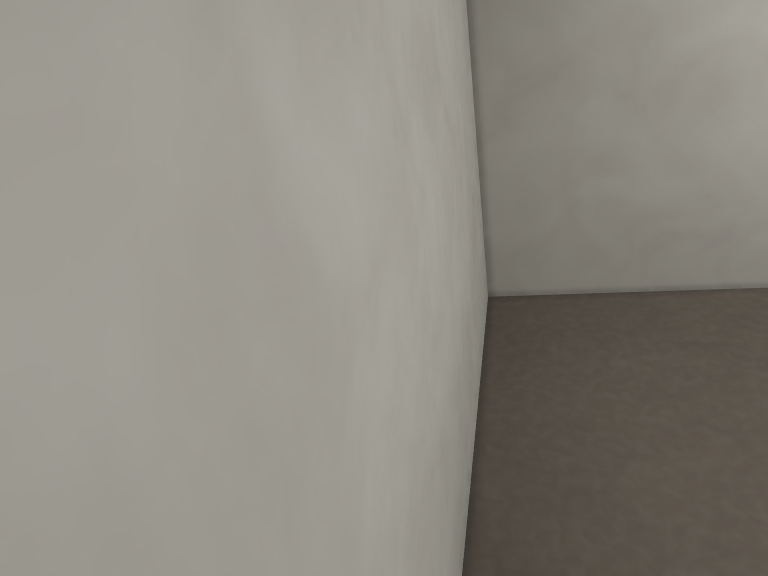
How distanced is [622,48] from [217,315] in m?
2.434

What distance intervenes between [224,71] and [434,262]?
3.019 ft

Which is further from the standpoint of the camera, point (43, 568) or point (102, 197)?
point (102, 197)

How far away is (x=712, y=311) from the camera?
8.297ft

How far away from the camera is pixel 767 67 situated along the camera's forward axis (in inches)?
88.28

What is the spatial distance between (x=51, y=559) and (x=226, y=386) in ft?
0.519

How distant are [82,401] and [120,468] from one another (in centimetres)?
4.6

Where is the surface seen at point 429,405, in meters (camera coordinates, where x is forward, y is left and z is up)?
(1.159, -0.093, -0.241)

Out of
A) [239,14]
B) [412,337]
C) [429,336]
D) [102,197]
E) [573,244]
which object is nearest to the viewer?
[102,197]

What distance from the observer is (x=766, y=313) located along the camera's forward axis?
2.454 metres

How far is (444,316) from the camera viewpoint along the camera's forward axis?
55.57 inches

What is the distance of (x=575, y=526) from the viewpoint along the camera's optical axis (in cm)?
163.6

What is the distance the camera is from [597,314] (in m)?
2.647

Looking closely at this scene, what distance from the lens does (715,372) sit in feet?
7.066

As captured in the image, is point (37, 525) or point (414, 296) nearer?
point (37, 525)

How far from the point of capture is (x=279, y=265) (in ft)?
1.582

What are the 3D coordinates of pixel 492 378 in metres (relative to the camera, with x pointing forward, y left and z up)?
(2.324, -0.447, -0.373)

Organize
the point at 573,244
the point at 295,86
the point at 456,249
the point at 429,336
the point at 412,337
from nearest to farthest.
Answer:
1. the point at 295,86
2. the point at 412,337
3. the point at 429,336
4. the point at 456,249
5. the point at 573,244

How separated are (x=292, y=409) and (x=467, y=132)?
6.158 ft

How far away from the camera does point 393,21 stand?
3.150 feet

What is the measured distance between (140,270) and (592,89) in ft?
8.136

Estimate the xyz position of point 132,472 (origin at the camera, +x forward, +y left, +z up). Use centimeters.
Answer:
(29.7, 13.2, -9.7)

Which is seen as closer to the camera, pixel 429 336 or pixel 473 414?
pixel 429 336
